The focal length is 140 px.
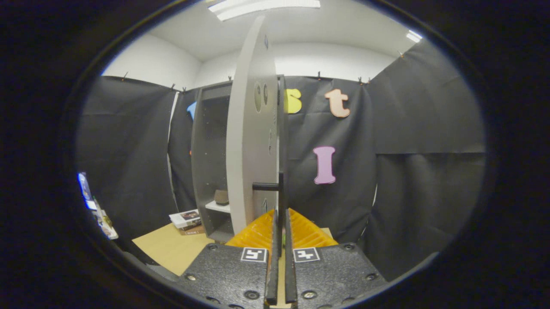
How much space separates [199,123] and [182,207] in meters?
1.037

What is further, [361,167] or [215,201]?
[361,167]

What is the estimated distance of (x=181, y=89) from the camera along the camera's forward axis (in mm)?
1153

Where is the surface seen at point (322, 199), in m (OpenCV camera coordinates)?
(0.328, 0.380, 0.973)

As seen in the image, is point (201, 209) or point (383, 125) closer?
point (201, 209)

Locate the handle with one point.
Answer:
(267,186)

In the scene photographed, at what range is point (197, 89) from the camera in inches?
42.60

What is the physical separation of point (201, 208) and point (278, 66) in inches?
57.73

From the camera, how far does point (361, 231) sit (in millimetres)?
857

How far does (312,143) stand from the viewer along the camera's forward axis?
99.2 centimetres

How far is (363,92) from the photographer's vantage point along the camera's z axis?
85.1 cm

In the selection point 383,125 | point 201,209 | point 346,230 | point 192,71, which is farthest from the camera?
point 192,71

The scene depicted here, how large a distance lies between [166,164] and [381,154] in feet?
5.882

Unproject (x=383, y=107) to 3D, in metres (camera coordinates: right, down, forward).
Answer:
(0.704, -0.380, 0.676)

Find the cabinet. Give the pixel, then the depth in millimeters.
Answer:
(209, 163), 638 millimeters

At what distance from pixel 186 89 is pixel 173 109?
0.397 meters

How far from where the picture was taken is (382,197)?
727mm

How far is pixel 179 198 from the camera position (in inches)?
39.51

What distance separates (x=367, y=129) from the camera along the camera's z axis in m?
0.866
